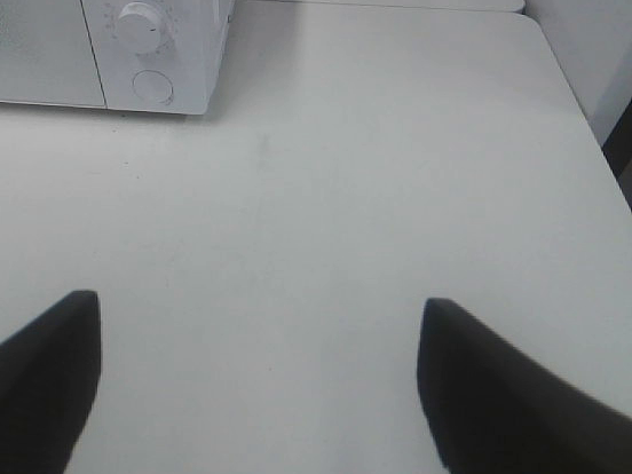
In this wrist camera shot, should the small round button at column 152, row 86 be moved to the right or to the left to line up with the gripper?
Right
Does pushing the gripper 30 centimeters ahead make its fingertips overshoot the small round button? True or false?
False
The camera is staying still. Which way should the microwave at column 103, row 20 move so it's centred from side to side in the photo?
Right
What's the vertical direction in the image for the gripper to approach the microwave at column 103, row 20?
Up
Does a forward translation of 20 centimeters carry the gripper's fingertips past the point level with the microwave at column 103, row 20? True or false?
False
